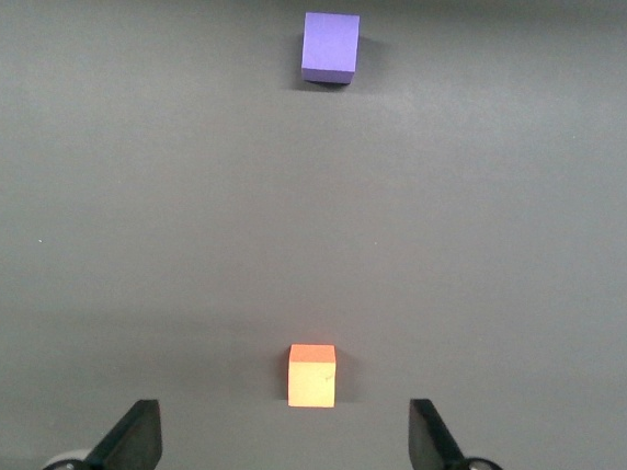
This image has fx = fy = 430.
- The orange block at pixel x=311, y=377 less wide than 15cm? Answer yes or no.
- yes
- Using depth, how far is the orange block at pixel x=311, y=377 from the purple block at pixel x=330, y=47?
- 39.7cm
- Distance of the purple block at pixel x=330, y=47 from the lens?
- 47.7cm
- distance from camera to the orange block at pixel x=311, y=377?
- 54.5cm
